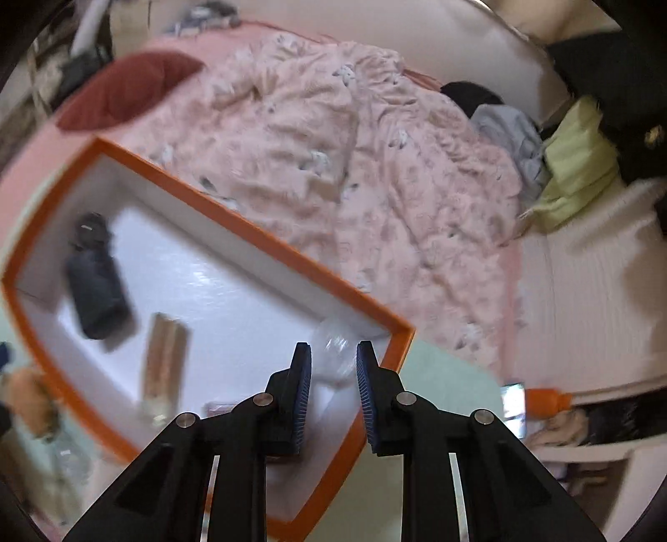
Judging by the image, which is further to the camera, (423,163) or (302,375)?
(423,163)

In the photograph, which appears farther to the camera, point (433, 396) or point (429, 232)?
point (429, 232)

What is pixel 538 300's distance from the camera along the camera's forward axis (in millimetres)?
604

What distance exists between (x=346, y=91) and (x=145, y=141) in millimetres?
428

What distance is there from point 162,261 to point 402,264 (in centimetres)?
41.4

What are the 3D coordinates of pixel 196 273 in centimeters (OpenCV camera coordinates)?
(-9.4, -0.7, 15.8)

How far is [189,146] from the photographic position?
43.6 centimetres

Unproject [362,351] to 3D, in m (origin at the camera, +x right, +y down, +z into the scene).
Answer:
(0.012, 0.029, 0.106)

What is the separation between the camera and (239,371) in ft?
0.486

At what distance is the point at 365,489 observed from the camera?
0.145 m

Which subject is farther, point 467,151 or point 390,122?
point 467,151

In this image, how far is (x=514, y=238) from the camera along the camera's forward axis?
763 millimetres

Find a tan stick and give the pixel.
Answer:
[165,358]

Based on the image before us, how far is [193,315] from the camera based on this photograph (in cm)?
14.9

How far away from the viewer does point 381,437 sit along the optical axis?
0.204ft

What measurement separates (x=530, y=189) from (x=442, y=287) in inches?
25.90

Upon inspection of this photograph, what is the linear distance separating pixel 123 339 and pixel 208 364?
0.067 meters

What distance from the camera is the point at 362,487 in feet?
0.475
